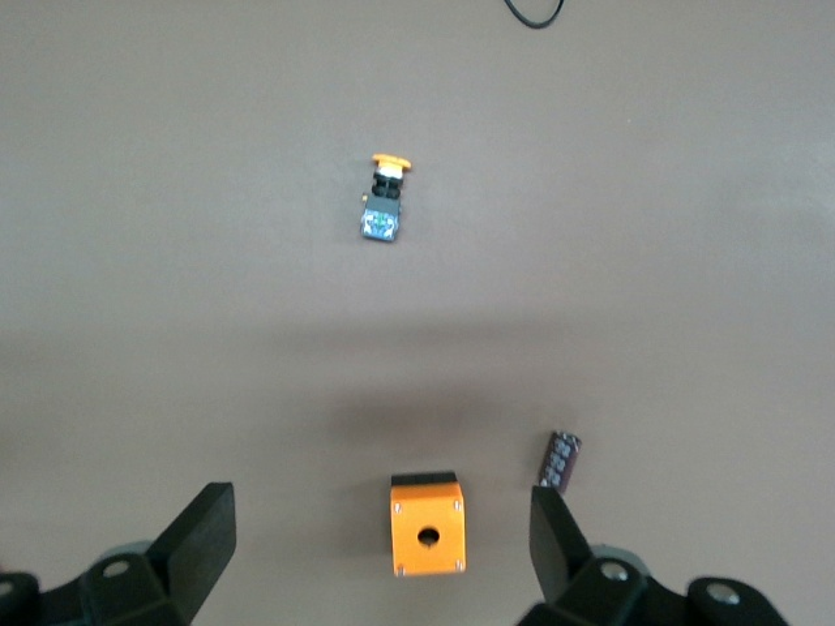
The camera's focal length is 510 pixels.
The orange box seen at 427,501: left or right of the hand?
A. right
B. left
A

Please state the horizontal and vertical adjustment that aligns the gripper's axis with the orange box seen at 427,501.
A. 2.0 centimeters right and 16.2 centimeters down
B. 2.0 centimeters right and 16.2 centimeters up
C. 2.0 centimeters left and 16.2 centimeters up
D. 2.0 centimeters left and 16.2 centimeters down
A

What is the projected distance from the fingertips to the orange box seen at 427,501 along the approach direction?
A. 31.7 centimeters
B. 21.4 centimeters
A

